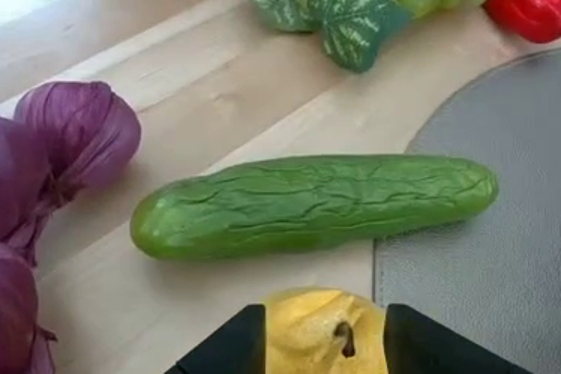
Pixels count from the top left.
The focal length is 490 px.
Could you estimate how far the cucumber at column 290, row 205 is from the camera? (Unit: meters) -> 0.213
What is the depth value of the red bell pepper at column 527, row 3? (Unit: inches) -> 11.6
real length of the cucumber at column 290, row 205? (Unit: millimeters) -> 171
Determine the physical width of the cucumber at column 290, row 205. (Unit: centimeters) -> 4.2
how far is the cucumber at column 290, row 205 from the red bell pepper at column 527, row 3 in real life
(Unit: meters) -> 0.213
